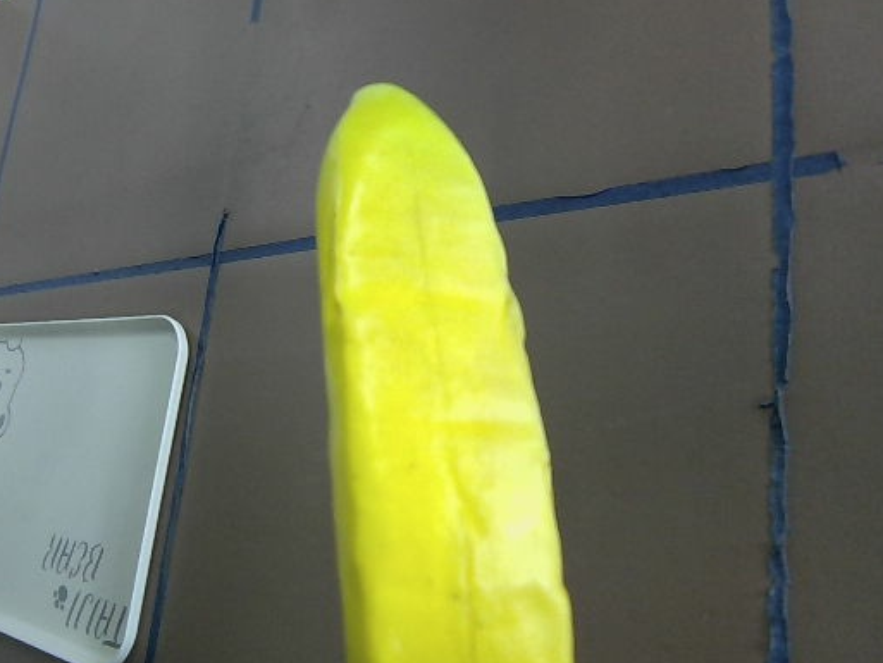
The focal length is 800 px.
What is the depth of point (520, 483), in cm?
11.9
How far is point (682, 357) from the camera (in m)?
0.381
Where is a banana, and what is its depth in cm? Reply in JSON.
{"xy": [450, 562], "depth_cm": 11.2}
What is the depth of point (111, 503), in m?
0.627
